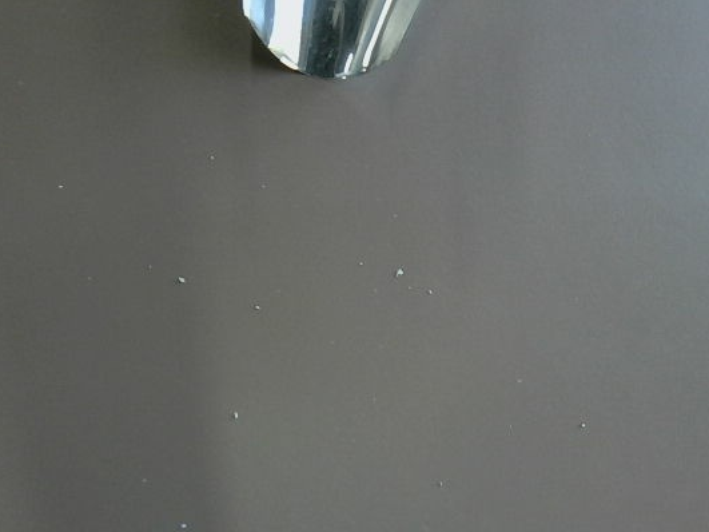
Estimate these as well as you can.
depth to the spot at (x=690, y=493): 315 millimeters
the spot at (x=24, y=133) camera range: 280 millimeters
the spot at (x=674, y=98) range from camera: 300 millimeters
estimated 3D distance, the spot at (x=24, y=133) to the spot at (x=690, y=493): 369 millimeters
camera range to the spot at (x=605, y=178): 300 millimeters
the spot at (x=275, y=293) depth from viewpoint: 293 millimeters
